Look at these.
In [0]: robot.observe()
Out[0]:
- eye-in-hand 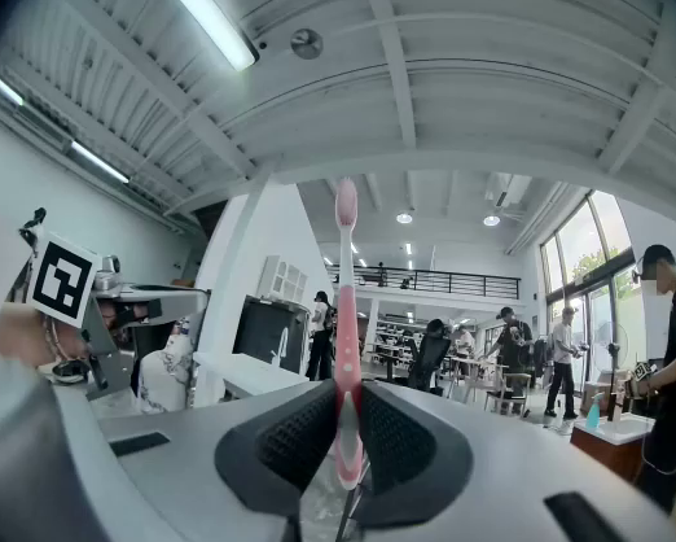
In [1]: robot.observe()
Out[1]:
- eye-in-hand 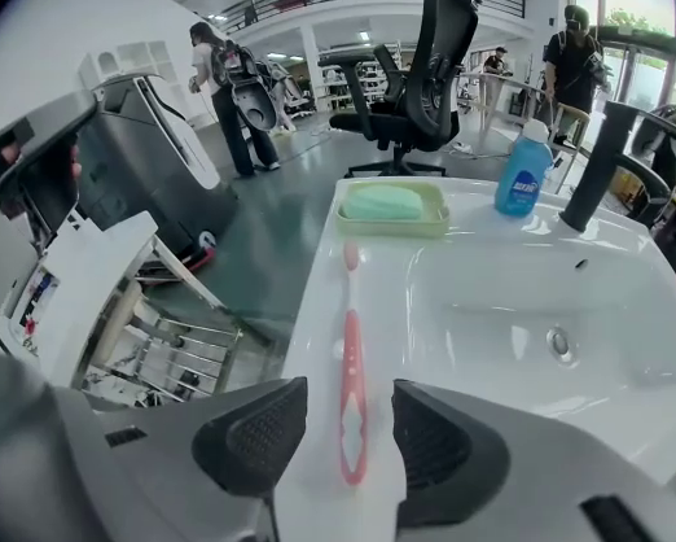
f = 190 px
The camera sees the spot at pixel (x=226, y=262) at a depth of 0.97 meters.
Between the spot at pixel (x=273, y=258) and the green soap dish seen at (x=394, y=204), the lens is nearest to the green soap dish seen at (x=394, y=204).
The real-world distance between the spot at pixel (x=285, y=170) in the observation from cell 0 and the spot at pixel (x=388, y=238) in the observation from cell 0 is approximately 6.25 meters.
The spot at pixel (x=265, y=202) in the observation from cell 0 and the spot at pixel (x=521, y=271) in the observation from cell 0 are 8.10 meters apart.
